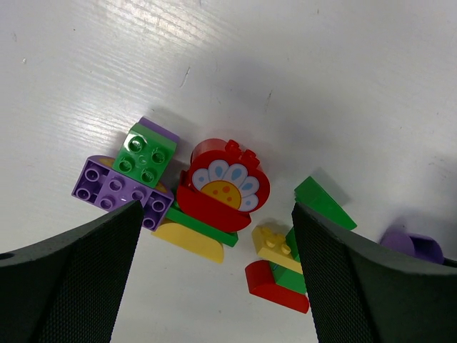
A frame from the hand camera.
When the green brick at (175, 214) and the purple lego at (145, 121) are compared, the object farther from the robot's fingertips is the purple lego.
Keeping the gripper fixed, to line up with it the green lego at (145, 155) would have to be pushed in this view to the right.
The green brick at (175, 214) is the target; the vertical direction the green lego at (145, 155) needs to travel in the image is down.
